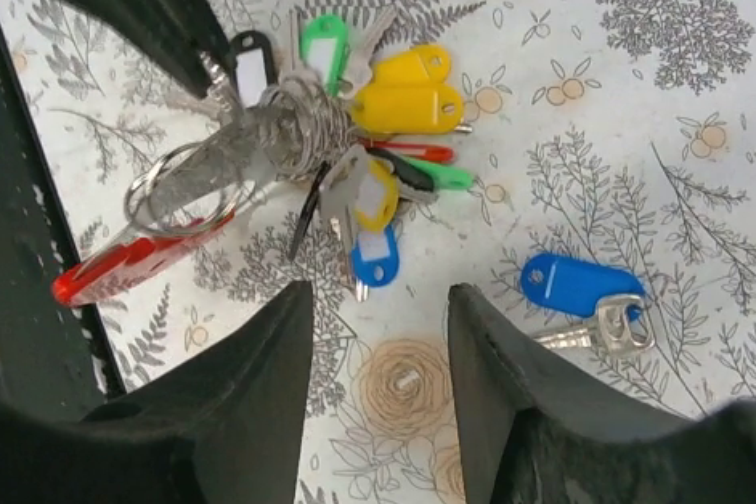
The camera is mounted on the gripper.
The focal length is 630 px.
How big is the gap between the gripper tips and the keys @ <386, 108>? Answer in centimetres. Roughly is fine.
14 centimetres
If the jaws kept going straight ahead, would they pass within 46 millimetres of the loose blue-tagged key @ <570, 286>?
no
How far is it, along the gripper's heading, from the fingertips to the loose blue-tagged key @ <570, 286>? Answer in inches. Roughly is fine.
2 inches
